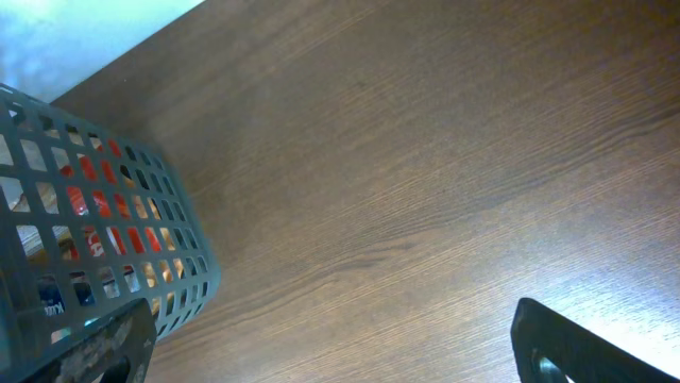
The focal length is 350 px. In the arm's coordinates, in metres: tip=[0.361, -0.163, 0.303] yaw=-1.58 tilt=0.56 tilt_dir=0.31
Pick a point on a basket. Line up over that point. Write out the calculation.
Basket: at (104, 244)
Where the gripper would land: (390, 246)
Offset right in the image: about -0.215 m
Offset up in the image: about 0.009 m
Image right, in the arm's axes = (cos(yaw), sin(yaw)) = (cos(-1.58), sin(-1.58)) = (-0.009, -1.000)
Image up, in the arm's axes = (-sin(yaw), cos(yaw)) = (1.000, -0.009)
Move = offset right * image right + offset up * image up = -0.215 * (-0.009, -1.000) + 0.009 * (1.000, -0.009) = (0.011, 0.215) m
New position = tip + move = (0.361, -0.163) + (0.011, 0.215) = (0.372, 0.052) m
Distance to move = sqrt(0.011^2 + 0.215^2) = 0.215 m
Lined up before moving (within 0.02 m)? 0.215 >= 0.02, so no
